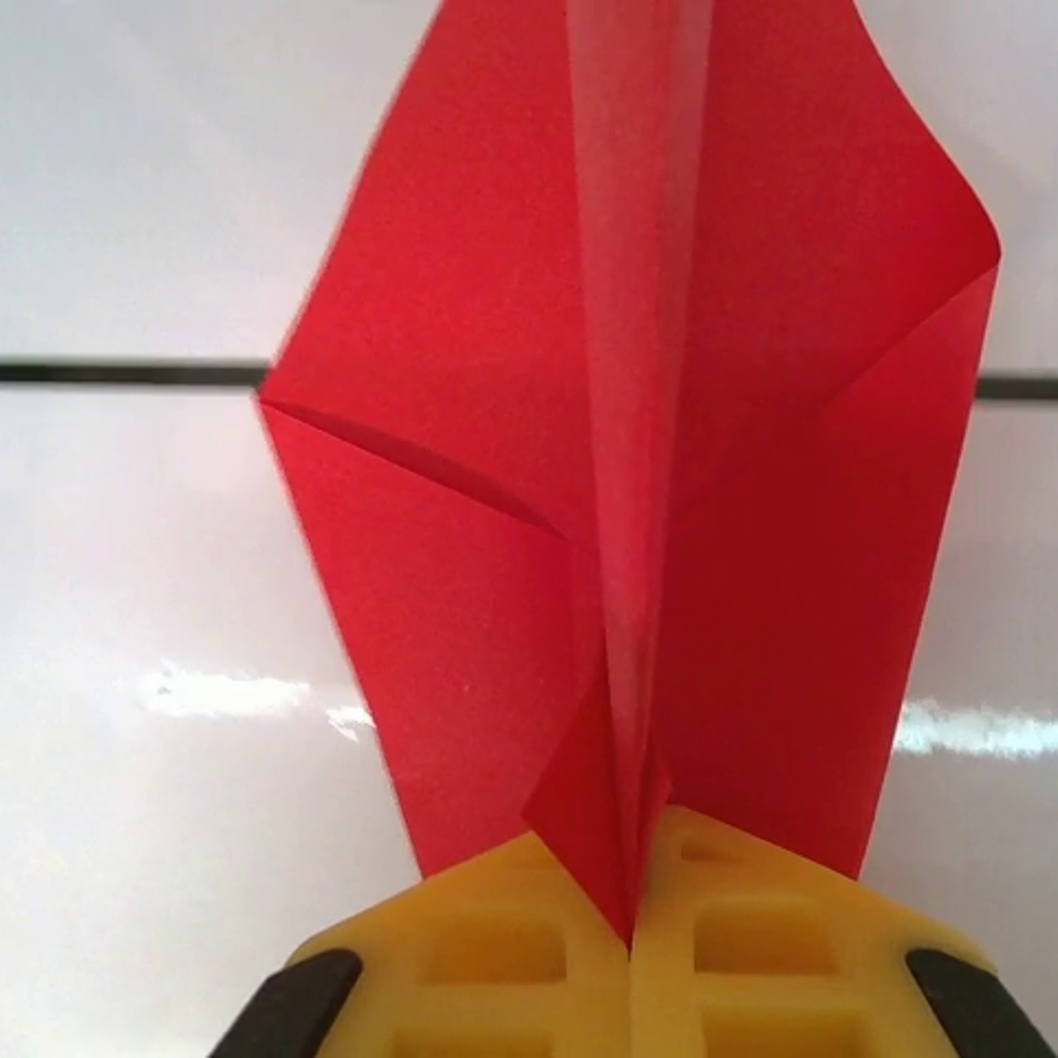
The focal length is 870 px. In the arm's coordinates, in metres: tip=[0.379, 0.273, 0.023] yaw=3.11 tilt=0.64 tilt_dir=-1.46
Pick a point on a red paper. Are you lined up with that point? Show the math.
Red paper: at (618, 395)
Going straight down, the gripper lands at: (639, 837)
Offset right in the picture: about -0.001 m
Offset up in the picture: about 0.050 m
Picture right, in the arm's axes = (cos(yaw), sin(yaw)) = (cos(3.11), sin(3.11)) = (-1.000, 0.032)
Picture up, in the arm's axes = (-sin(yaw), cos(yaw)) = (-0.032, -1.000)
Move = offset right * picture right + offset up * picture up = -0.001 * (-1.000, 0.032) + 0.050 * (-0.032, -1.000) = (-0.001, -0.050) m
Goal = tip + move = (0.379, 0.273) + (-0.001, -0.050) = (0.378, 0.223) m
Length of the move = sqrt((-0.001)^2 + (-0.050)^2) = 0.050 m
Lined up (within 0.02 m)? 0.050 >= 0.02, so no
